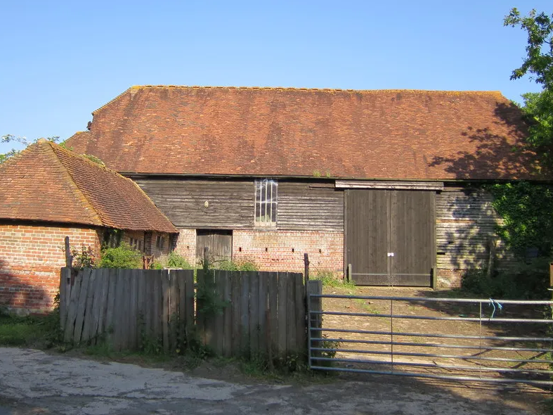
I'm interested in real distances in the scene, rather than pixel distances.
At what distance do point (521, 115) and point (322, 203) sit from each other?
10.5m

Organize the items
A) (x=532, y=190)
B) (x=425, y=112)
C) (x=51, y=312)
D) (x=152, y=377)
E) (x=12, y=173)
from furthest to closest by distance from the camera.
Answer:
(x=425, y=112) > (x=532, y=190) > (x=12, y=173) > (x=51, y=312) > (x=152, y=377)

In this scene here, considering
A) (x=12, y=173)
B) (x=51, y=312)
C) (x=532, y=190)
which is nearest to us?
(x=51, y=312)

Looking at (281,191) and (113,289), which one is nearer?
(113,289)

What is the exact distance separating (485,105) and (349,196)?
9327mm

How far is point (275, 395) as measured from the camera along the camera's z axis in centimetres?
732

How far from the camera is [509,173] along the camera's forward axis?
70.8 feet

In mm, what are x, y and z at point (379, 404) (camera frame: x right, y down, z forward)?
(1310, 2516, 7089)

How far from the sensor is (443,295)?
1963 centimetres

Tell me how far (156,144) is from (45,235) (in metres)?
11.2

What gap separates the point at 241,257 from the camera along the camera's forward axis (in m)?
21.3

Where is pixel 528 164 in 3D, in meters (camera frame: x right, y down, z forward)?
(9.87, -1.70, 22.02)

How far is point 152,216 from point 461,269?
11920mm

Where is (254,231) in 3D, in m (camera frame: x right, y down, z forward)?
(-0.86, 0.95, 21.42)

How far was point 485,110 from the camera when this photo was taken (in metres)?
25.6

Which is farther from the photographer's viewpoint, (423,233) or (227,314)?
(423,233)

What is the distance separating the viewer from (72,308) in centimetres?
951

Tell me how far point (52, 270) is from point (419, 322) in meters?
8.91

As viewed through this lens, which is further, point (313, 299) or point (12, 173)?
point (12, 173)

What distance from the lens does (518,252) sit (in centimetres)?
2130

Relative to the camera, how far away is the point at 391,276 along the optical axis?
21.3 metres

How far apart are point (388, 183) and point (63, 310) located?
14.7m

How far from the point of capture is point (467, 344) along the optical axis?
12004 mm
